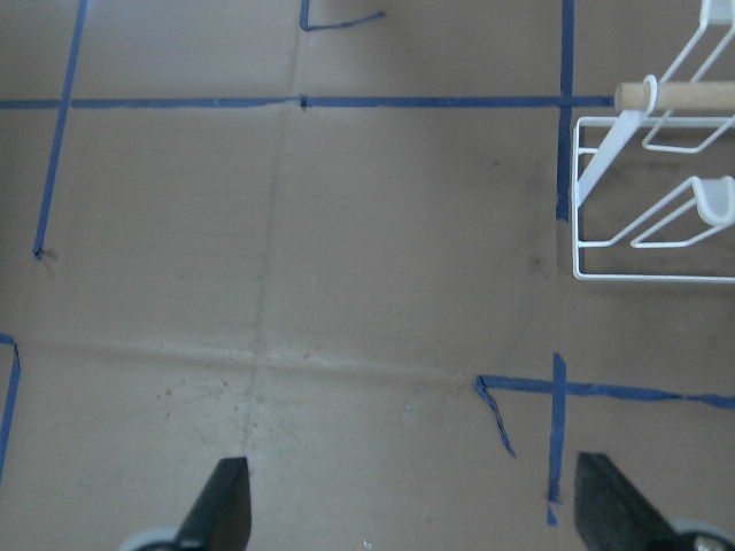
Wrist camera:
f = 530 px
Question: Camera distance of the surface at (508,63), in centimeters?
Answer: 47.2 centimeters.

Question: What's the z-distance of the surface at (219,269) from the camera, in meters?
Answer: 0.485 meters.

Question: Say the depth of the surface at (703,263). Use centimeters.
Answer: 41.7 centimeters.

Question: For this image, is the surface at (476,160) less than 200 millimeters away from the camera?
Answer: No.

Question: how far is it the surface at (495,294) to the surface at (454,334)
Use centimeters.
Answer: 4.8 centimeters.

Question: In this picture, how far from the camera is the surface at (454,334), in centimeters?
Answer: 44.1 centimeters.

